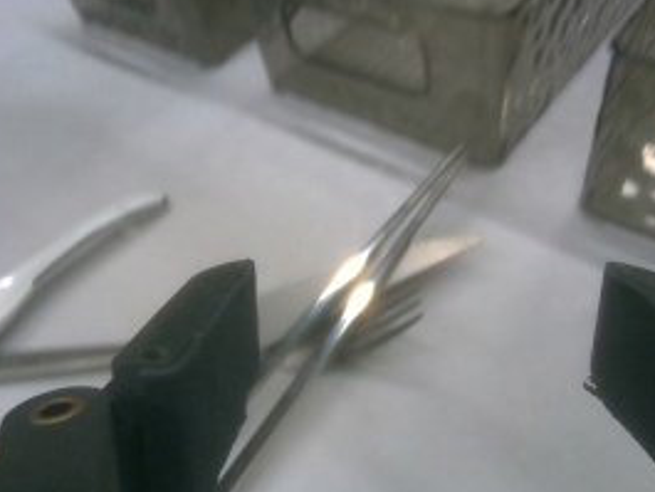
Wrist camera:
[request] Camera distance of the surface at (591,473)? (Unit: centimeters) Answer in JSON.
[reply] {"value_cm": 16}
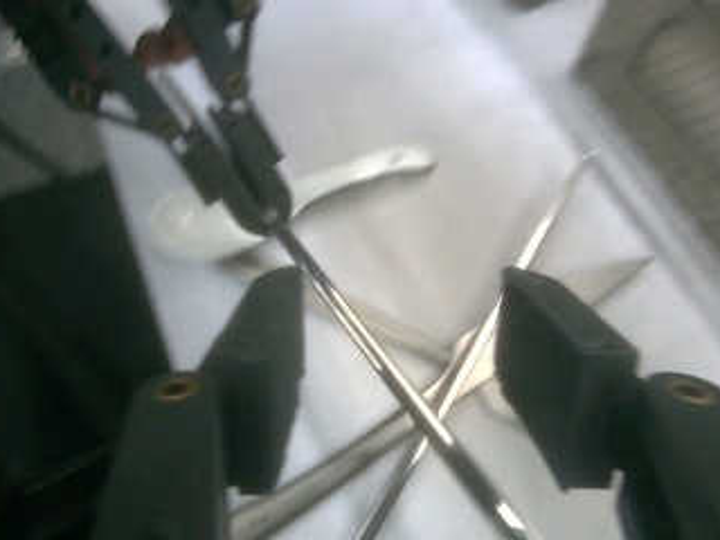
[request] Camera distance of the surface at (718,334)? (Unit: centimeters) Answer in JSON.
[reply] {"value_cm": 21}
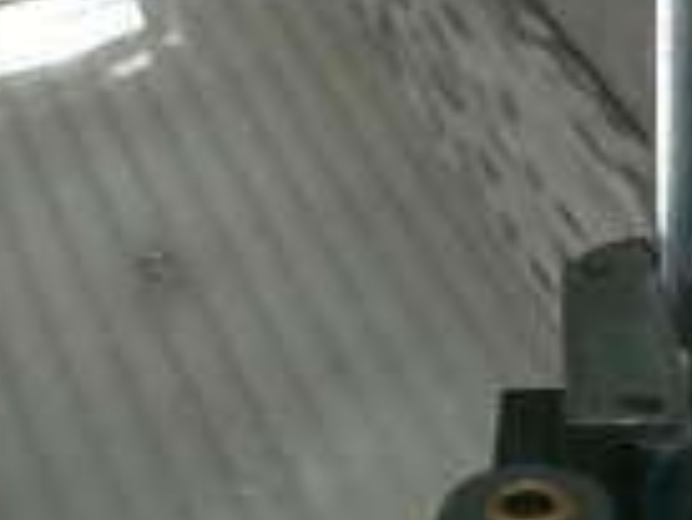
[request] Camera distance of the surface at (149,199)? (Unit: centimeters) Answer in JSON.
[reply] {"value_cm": 27}
